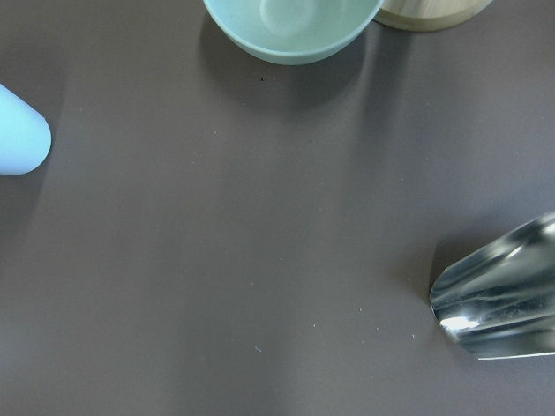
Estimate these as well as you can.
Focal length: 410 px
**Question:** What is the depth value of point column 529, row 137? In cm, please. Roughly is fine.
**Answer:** Roughly 32 cm.

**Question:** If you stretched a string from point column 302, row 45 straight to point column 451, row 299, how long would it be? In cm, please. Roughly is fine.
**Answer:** Just about 23 cm.

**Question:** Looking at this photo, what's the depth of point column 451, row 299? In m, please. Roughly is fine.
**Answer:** Looks like 0.30 m.

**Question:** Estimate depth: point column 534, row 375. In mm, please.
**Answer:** About 307 mm from the camera.

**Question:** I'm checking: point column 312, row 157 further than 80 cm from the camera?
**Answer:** No.

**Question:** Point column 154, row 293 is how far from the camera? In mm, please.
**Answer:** It's about 324 mm away.

